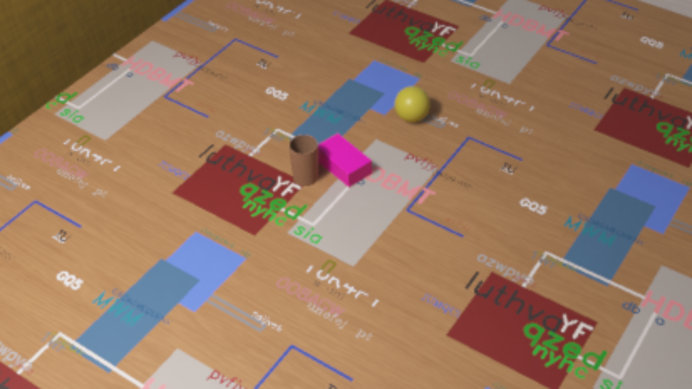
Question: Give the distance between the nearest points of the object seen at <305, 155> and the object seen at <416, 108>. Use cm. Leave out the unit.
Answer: 12.5

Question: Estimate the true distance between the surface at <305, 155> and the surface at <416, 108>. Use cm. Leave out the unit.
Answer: 16.1

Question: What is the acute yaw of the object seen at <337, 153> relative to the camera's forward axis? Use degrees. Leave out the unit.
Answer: 39

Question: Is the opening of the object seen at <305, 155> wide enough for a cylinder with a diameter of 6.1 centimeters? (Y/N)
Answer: N

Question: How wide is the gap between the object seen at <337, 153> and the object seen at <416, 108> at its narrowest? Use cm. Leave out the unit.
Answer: 8.0

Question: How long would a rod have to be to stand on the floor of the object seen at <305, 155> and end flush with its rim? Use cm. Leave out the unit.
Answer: 4.8

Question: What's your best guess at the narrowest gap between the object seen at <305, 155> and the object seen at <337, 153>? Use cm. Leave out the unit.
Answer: 1.1

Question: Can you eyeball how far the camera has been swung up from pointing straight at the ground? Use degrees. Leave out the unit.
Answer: 44

